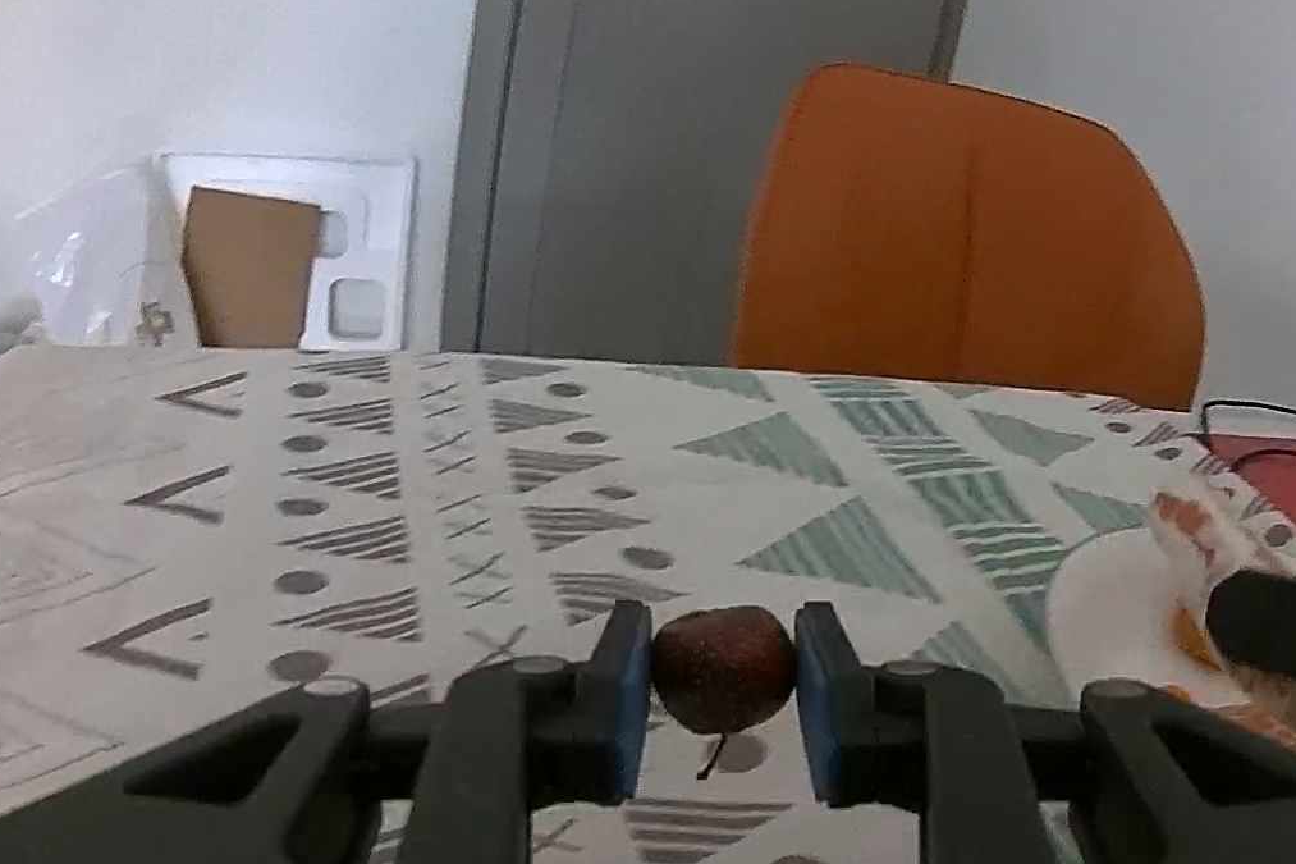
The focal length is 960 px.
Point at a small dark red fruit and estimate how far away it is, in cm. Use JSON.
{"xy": [720, 662], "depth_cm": 13.1}
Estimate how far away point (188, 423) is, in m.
0.368
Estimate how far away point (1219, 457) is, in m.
0.557
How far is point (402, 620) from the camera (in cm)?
28.9
